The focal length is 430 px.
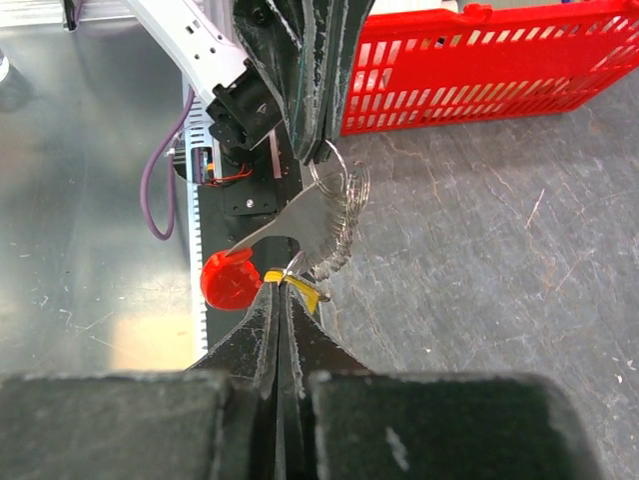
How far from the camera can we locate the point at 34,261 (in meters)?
0.519

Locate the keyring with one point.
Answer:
(324,215)

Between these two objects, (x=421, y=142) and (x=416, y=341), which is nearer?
(x=416, y=341)

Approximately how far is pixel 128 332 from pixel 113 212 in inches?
6.32

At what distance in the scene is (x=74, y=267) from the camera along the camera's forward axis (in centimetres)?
52.1

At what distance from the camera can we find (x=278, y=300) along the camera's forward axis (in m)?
0.126

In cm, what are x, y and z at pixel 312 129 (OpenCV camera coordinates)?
(-0.3, -3.7, 14.5)

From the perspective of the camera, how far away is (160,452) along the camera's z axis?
0.097 ft

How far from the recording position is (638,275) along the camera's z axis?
0.594 m

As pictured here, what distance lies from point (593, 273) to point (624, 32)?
0.288 m

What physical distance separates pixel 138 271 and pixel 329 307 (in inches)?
9.71

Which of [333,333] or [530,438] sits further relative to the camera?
[333,333]

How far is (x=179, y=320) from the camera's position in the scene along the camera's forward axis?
0.516 m

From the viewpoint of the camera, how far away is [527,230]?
599 millimetres

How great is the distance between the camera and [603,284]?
0.585m

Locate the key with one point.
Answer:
[295,287]

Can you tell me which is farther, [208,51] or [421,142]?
[421,142]

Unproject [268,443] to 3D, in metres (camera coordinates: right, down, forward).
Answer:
(-0.007, 0.027, 0.056)

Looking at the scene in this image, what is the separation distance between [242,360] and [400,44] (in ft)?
1.369
